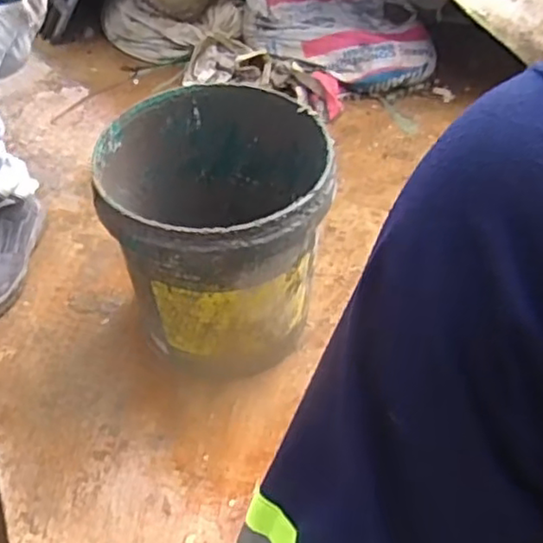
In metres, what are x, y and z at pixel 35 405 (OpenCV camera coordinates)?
(-0.328, 0.186, 0.903)

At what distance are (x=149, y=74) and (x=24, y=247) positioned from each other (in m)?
0.627

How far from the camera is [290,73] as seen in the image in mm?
1410

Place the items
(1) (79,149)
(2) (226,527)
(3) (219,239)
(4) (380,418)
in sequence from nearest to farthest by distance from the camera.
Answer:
(4) (380,418), (3) (219,239), (2) (226,527), (1) (79,149)

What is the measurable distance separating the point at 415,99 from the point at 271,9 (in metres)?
0.385

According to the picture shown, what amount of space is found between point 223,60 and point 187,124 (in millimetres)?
606

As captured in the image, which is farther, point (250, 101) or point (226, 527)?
point (250, 101)

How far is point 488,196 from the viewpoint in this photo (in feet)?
0.648

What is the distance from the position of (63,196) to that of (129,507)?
61.2cm

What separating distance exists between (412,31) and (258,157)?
726mm

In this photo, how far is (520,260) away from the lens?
0.631 ft

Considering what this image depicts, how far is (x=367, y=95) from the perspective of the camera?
56.01 inches

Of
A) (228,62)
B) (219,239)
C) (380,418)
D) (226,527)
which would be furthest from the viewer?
(228,62)

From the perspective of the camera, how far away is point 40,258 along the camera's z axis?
1090 mm

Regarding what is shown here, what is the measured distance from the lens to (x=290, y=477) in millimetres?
297

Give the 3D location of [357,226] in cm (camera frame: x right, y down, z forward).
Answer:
(15.0, -8.0, 116.8)

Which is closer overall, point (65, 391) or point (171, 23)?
point (65, 391)

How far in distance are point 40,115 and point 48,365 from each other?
65.5 centimetres

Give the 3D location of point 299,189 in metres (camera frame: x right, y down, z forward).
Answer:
(0.037, -0.112, 0.892)

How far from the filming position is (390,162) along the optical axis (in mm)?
1274

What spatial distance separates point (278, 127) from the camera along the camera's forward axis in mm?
884

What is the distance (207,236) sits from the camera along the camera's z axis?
2.309ft
